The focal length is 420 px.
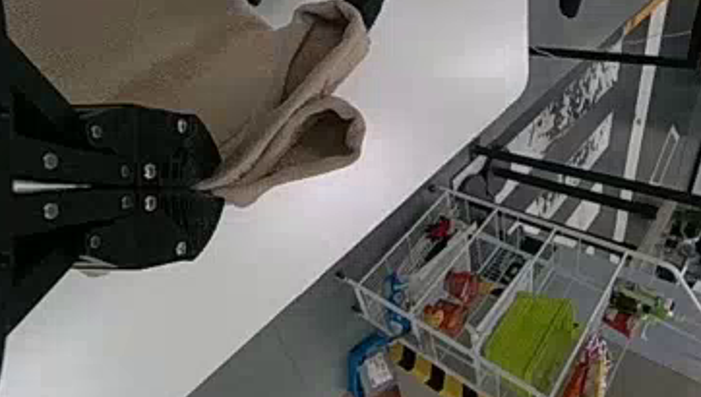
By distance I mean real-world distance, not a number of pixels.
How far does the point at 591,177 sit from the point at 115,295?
2064 mm

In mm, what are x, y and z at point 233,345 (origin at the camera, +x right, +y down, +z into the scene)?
(-134, 169, 492)

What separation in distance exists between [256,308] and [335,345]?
1.623 m

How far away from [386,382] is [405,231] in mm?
760

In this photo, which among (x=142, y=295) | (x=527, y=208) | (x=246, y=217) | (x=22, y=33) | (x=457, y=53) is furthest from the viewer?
(x=527, y=208)

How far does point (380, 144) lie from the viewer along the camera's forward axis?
566 millimetres

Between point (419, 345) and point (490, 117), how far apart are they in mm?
1186

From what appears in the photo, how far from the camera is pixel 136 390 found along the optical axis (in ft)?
1.388

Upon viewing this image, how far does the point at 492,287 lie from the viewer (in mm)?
2086

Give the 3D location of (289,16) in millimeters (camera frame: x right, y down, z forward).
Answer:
(-61, -182, 416)

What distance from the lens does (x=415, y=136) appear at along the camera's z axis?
614mm

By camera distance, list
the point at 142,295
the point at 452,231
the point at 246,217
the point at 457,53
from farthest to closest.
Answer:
the point at 452,231 → the point at 457,53 → the point at 246,217 → the point at 142,295

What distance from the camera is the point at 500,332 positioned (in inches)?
60.16

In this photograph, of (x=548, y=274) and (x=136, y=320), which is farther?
(x=548, y=274)

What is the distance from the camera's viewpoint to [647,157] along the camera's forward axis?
5.710 m

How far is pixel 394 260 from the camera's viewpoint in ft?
6.806

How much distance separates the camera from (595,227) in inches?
194.94

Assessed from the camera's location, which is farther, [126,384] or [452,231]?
[452,231]

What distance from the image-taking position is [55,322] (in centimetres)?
35.4

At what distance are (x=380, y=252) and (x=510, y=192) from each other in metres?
1.314

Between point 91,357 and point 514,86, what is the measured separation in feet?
2.488

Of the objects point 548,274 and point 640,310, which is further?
point 548,274

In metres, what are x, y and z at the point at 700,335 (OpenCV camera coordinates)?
(1.515, 0.596, 1.775)
